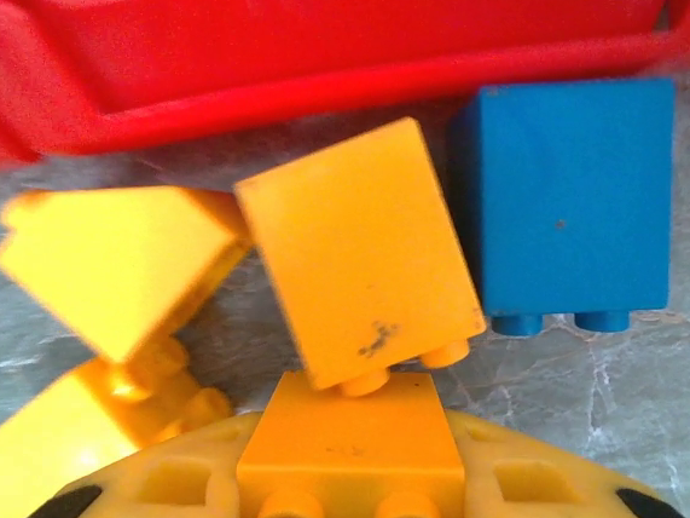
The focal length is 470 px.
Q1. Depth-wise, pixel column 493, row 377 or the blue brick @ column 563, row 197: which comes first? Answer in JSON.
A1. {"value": "blue brick @ column 563, row 197"}

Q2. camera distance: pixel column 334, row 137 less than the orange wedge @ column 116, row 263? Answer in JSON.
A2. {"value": false}

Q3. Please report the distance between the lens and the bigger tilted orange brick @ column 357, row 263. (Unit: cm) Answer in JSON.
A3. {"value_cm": 7.9}

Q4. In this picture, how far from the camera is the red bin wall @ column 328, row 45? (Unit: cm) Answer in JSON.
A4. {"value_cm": 6.9}

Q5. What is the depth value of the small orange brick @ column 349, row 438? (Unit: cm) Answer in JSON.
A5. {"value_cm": 7.0}

